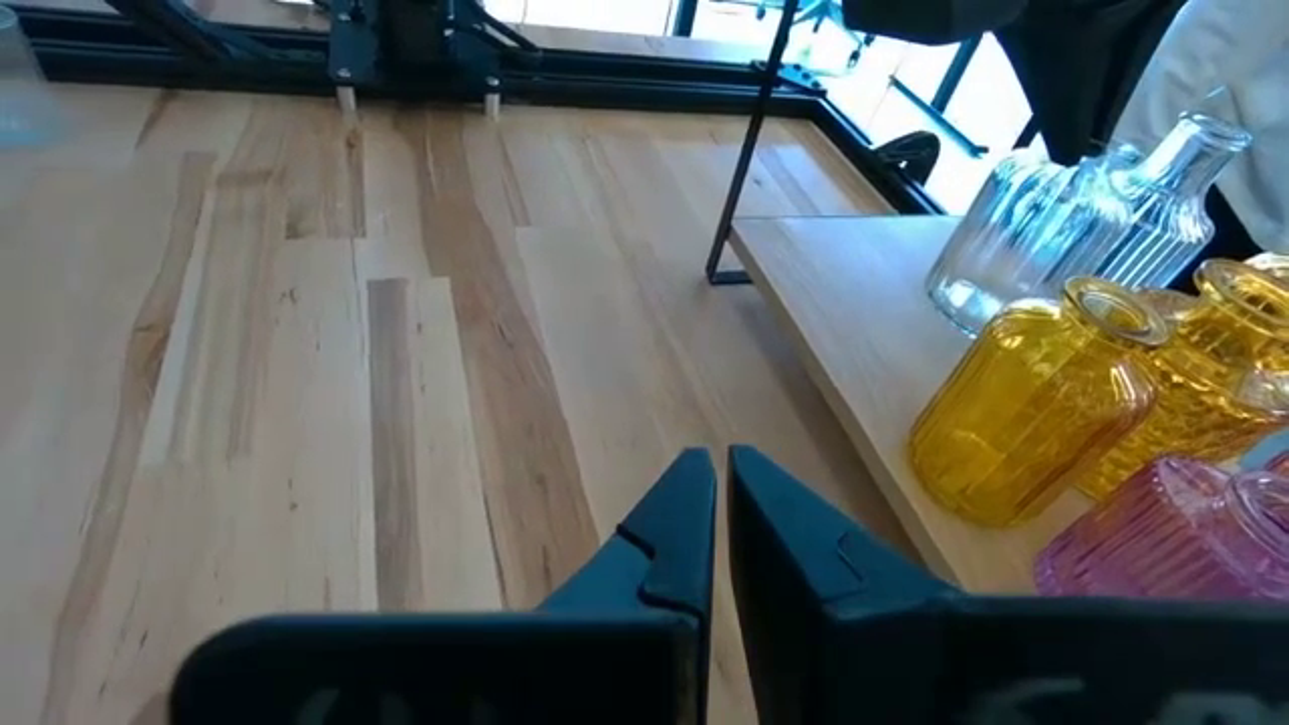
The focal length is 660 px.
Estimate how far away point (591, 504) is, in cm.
29.1
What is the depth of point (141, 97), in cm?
44.5
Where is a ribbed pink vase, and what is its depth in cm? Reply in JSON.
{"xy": [1183, 540], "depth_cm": 20.2}
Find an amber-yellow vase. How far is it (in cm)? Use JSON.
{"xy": [1044, 395], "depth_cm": 22.8}
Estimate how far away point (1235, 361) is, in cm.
24.7
